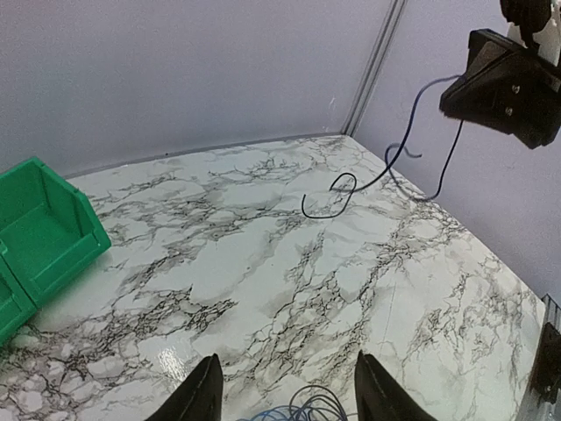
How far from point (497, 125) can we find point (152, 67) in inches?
18.90

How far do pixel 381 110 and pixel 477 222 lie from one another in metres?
0.402

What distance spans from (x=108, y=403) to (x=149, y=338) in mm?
84

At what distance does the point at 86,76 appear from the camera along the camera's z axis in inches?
13.70

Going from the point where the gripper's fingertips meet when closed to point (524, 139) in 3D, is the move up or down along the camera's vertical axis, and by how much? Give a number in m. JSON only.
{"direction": "up", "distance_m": 0.117}

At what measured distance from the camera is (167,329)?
0.282 m

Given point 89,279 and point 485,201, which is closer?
point 89,279

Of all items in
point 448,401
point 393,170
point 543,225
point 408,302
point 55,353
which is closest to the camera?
point 55,353

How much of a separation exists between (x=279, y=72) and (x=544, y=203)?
662 mm

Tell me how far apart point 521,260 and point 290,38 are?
28.72 inches

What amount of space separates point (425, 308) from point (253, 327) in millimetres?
258

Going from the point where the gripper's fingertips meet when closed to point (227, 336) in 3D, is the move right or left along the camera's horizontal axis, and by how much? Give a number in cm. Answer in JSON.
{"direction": "left", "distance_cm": 6.4}

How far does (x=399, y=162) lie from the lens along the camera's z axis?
773 millimetres

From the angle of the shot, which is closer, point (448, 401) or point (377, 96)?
point (448, 401)

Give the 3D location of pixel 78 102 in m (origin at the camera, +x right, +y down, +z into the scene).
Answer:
(-0.327, -0.180, 0.364)

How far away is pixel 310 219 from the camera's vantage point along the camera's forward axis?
48.3cm

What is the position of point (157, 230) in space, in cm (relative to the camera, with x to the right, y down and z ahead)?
(-17.7, 1.9, 38.0)

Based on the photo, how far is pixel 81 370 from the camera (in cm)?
21.6

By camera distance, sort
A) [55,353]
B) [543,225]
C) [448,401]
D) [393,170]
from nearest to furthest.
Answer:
[55,353] → [448,401] → [543,225] → [393,170]

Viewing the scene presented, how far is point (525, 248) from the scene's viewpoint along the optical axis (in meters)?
0.539

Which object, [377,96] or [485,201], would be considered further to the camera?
[377,96]

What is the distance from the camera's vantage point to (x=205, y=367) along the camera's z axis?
82 millimetres

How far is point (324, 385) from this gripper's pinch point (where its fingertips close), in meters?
0.228

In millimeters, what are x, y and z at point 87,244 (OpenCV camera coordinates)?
(-225, 31, 282)

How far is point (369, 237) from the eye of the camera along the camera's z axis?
19.28 inches

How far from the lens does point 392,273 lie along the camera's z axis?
0.436 metres

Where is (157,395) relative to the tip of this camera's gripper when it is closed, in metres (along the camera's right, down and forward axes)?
(-0.123, 0.116, 0.134)
